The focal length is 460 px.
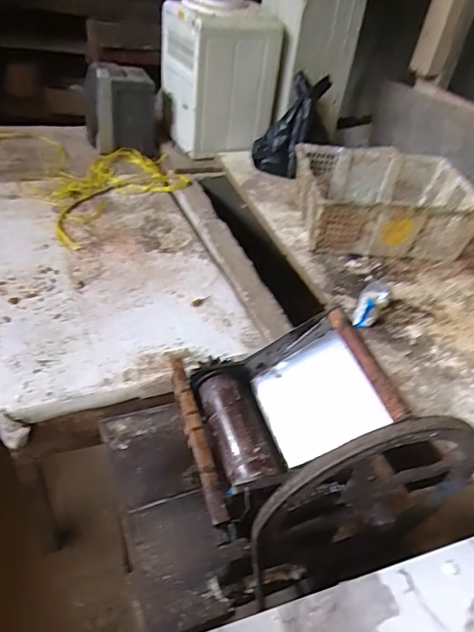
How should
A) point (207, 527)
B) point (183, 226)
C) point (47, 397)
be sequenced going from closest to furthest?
point (207, 527)
point (47, 397)
point (183, 226)

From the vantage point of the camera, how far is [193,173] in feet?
5.242

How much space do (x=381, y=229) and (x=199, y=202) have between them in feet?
1.872

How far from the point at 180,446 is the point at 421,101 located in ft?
5.149

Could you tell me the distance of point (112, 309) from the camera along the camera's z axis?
1.037 m

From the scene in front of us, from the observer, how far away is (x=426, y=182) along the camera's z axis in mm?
1475

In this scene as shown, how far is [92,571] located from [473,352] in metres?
1.064

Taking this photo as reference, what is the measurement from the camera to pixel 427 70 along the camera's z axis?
171.8cm

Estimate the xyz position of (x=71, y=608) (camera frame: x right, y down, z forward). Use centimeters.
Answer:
(-40.0, 70.6, 109.1)

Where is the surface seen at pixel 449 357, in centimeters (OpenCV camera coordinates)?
(46.3, 9.0, 100.1)

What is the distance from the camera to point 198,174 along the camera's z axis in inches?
63.13

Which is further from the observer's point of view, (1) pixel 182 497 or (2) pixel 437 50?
(2) pixel 437 50

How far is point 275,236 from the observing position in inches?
50.50

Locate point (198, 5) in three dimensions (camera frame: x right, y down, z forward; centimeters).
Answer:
(-12.4, -99.5, 152.2)

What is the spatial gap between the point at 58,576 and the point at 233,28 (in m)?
1.654

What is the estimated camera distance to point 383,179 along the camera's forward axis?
1.452m

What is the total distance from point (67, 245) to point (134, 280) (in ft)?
0.726

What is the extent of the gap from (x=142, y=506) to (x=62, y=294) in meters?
0.567

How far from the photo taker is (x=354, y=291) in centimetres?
112.4

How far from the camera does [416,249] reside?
4.179 feet

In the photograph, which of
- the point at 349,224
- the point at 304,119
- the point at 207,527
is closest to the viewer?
the point at 207,527

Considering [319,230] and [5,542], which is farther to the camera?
[5,542]

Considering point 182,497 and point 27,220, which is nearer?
point 182,497
